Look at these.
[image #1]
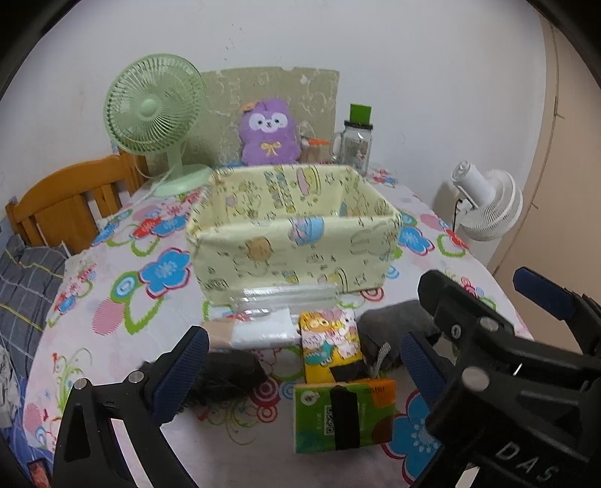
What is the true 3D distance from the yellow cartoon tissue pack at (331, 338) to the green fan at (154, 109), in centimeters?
45.6 centimeters
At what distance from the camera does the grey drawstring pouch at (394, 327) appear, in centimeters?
18.0 centimeters
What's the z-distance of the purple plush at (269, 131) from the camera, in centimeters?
46.1 centimeters
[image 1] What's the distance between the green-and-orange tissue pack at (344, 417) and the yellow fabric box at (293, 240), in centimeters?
13.7 centimeters
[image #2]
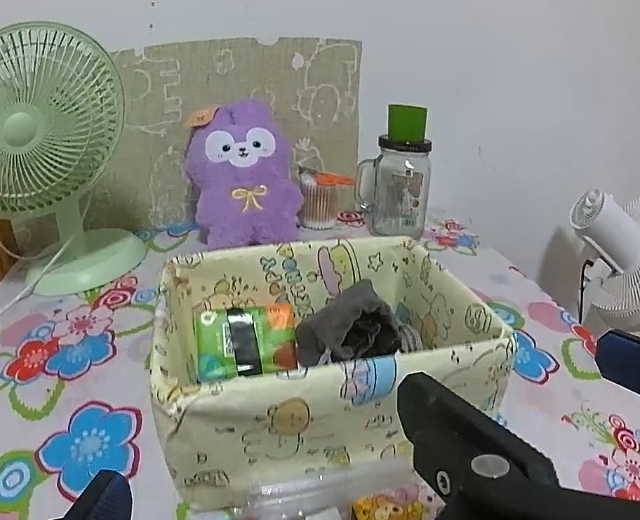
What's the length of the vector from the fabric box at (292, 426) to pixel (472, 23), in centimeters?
70.5 centimeters
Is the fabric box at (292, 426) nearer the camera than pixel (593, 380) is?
yes
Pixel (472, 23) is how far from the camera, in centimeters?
62.1 centimeters
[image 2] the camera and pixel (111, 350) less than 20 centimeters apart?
no
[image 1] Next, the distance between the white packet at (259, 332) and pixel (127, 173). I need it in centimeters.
64.2 centimeters
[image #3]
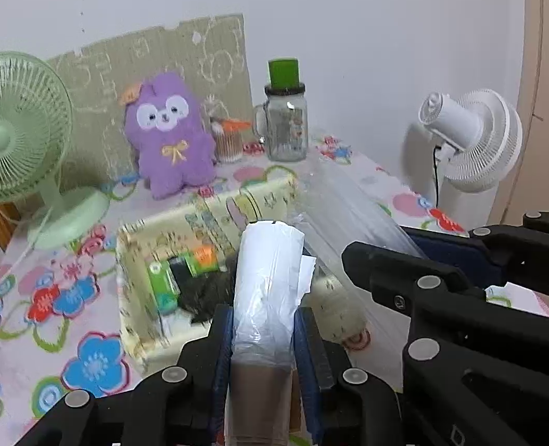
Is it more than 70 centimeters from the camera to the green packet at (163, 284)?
no
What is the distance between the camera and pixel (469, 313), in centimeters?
6.4 centimeters
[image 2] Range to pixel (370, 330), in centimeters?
29.4 centimeters
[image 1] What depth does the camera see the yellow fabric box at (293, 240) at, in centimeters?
18.4 centimeters
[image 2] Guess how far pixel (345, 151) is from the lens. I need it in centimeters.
66.9 centimeters
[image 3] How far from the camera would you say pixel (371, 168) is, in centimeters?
55.1 centimeters
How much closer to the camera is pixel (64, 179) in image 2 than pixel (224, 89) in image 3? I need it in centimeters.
20.7 centimeters
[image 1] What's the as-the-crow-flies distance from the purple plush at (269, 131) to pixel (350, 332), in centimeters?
46.3 centimeters
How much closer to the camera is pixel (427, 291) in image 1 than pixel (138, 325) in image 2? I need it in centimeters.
30.2 centimeters
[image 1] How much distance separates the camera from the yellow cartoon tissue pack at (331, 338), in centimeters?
18.8 centimeters
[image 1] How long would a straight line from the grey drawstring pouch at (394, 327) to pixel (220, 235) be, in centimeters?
16.0 centimeters
